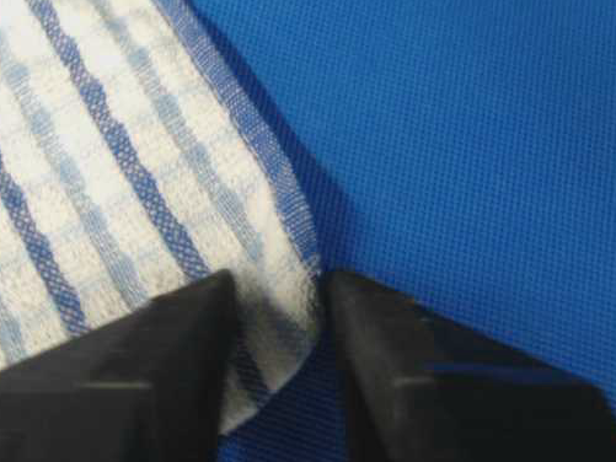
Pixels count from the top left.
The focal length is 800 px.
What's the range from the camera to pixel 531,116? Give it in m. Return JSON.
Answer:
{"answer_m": 0.178}
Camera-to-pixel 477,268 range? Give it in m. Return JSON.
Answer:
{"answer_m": 0.166}
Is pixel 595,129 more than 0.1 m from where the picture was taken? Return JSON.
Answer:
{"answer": true}
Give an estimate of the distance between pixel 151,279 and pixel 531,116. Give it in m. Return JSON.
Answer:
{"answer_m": 0.090}
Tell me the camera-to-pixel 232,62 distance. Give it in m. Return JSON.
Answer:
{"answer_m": 0.180}
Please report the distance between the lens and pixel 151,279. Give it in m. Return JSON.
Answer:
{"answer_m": 0.170}
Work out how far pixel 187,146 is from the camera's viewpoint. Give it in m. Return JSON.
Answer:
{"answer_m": 0.177}
